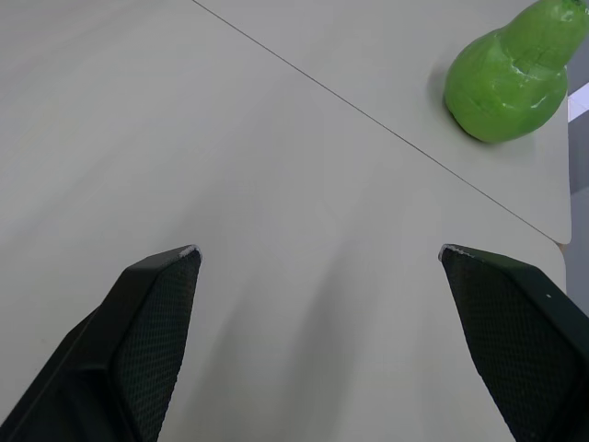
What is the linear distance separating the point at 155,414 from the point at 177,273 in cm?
2.9

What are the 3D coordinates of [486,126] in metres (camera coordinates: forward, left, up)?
(0.251, -0.133, 0.067)

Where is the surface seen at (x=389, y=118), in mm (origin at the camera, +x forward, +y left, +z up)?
(258, -67, 75)

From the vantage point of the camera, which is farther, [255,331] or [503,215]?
[503,215]

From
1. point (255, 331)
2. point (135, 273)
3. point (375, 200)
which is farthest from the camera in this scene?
point (375, 200)

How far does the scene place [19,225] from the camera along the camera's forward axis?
0.490 ft

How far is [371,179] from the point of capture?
0.742 feet

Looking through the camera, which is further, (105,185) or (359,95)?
(359,95)

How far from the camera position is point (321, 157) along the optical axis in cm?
22.0

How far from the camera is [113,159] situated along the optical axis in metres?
0.176

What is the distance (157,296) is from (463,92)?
254 mm

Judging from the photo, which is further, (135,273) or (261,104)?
(261,104)

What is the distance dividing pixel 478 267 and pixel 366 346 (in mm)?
102

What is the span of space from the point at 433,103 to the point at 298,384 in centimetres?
23.5

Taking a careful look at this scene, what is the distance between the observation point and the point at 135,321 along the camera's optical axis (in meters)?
0.062

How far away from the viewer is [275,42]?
253mm

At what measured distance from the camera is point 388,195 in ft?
0.735

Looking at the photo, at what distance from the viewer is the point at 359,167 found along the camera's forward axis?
0.746 ft

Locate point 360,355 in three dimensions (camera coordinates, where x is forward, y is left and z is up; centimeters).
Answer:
(16.9, -3.0, -6.3)

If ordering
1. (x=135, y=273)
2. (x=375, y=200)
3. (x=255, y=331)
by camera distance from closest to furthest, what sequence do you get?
(x=135, y=273), (x=255, y=331), (x=375, y=200)

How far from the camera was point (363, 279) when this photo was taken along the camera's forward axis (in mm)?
189

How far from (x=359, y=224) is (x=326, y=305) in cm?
5.4

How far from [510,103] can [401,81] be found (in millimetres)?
82
